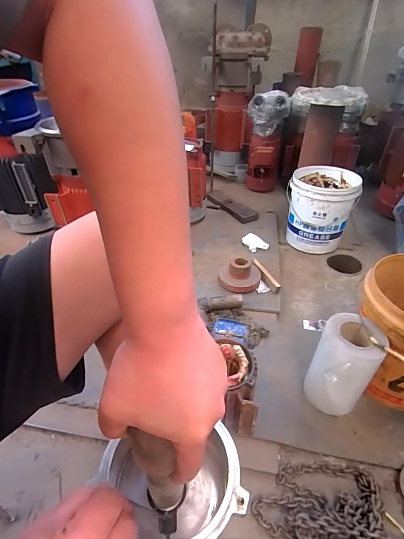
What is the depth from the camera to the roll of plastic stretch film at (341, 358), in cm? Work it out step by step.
Edge pixels: (366, 319), (320, 411)
Physical size across the line of sight ~ 25.8 cm
Apparent size = sqrt((366 - 320)**2 + (411 - 319)**2) = 103 px
Focal length ~ 300 px
Depth = focal length * physical size / apparent size = 300 * 25.8 / 103 = 75.1 cm
